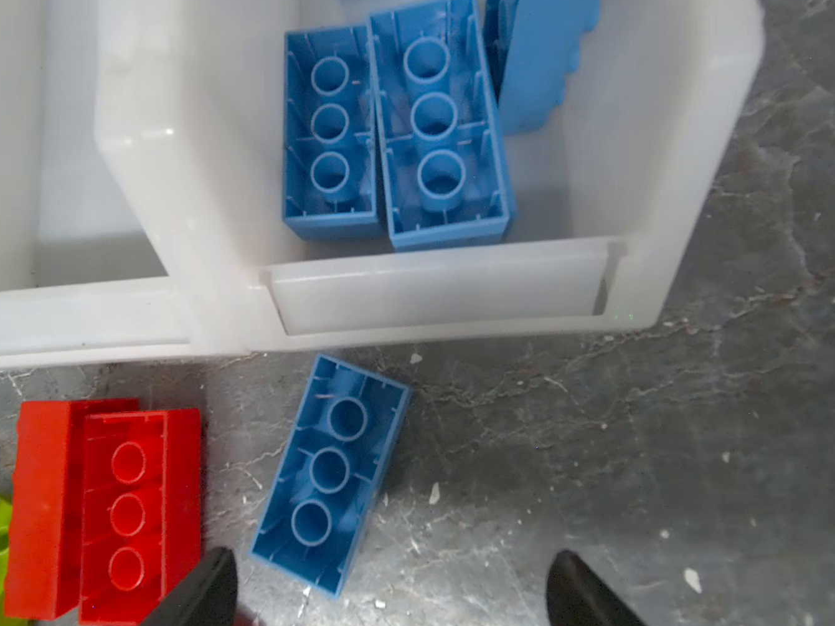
Is the blue lego @ 355,405 wider than what fits between fingers that open to 2cm?

Yes

Quick one: in the image, is the blue lego @ 355,405 down or up from the blue brick @ 330,149?

Down

